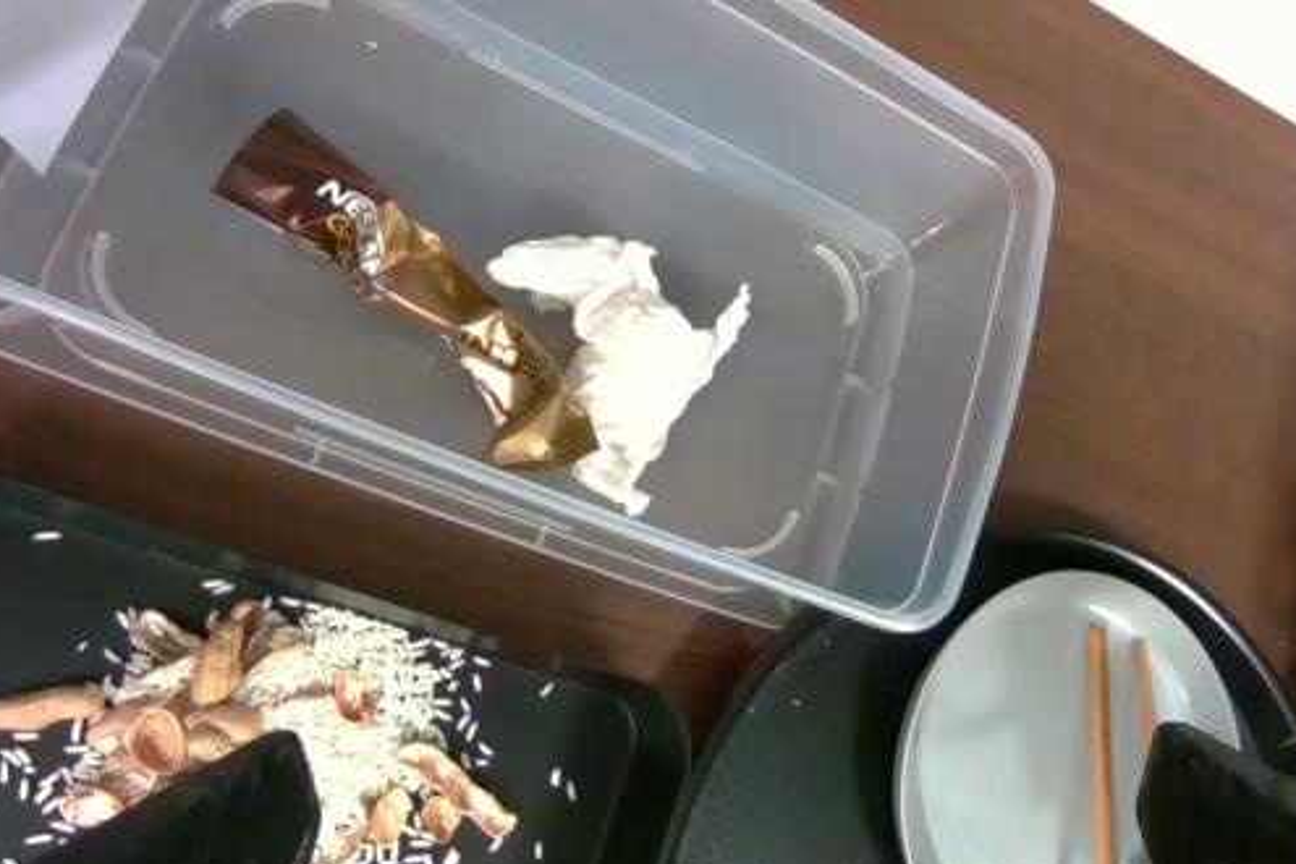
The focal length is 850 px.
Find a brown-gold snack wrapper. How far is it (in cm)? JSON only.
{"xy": [294, 181], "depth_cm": 27.5}
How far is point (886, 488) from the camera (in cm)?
33.8
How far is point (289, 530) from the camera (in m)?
0.300
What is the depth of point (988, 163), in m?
0.318
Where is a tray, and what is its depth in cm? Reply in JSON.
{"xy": [9, 598], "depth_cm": 26.6}
